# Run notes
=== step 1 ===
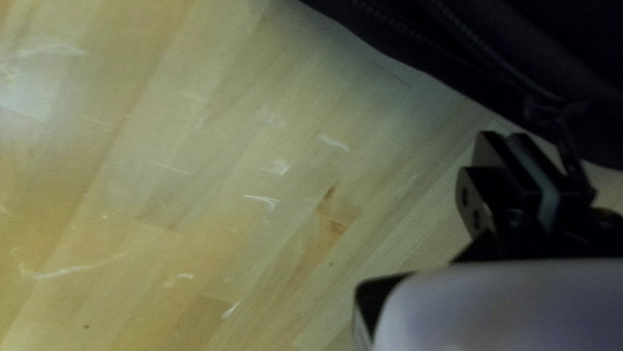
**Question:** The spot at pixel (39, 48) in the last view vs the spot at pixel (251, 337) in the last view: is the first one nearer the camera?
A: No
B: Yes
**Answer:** B

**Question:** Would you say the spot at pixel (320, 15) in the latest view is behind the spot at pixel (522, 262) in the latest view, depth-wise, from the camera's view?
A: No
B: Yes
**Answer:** B

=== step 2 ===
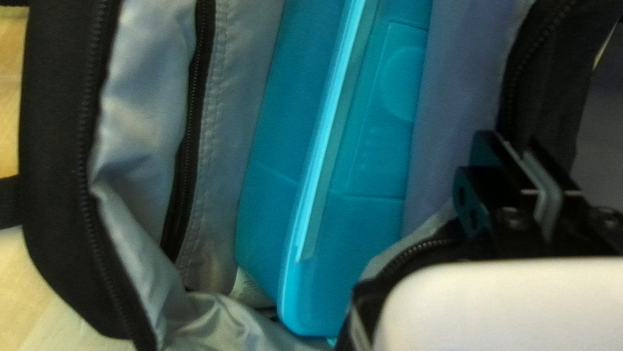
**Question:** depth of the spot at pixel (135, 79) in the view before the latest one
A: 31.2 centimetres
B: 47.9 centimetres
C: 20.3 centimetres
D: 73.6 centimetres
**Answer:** C

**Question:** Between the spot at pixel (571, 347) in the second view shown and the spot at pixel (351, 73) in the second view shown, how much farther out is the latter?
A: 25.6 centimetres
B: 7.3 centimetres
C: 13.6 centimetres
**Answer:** C

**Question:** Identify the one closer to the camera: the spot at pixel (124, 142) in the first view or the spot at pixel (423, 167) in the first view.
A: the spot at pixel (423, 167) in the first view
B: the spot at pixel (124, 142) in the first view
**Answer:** B

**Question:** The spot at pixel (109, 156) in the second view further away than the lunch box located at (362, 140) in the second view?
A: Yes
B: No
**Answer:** B

